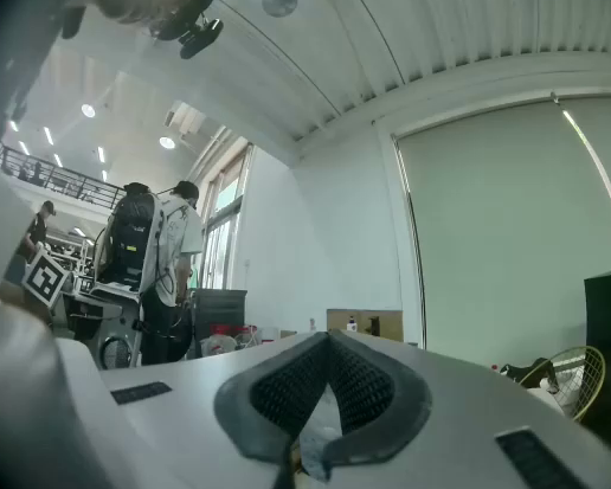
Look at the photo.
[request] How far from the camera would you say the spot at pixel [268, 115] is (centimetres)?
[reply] 173 centimeters
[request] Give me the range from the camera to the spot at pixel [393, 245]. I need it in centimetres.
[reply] 117 centimeters
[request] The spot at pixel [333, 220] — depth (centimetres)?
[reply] 158 centimeters
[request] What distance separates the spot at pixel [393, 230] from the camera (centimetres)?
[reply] 119 centimeters
